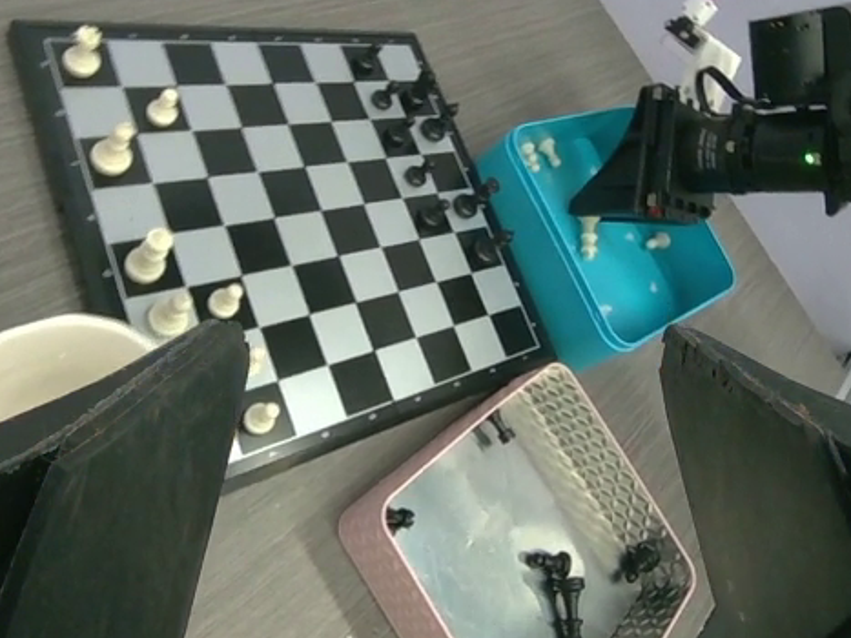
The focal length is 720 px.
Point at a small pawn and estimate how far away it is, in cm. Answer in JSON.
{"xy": [164, 108], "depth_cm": 40.5}
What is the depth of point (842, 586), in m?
0.079
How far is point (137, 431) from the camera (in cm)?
9.8
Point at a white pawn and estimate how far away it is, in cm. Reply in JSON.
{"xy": [112, 155], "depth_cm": 37.9}
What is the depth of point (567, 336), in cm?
52.0
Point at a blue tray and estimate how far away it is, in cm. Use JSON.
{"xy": [638, 277], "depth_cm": 62.9}
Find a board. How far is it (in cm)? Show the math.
Position in the image: (277, 186)
Opposite edges: (209, 28), (358, 438)
Size in pixels = √((358 − 209)² + (438 − 28)²) = 436 px
Real size ≈ 27.6 cm
Distance from the camera = focal length × real size ÷ size in pixels = 720 × 27.6 ÷ 436 = 45.6 cm
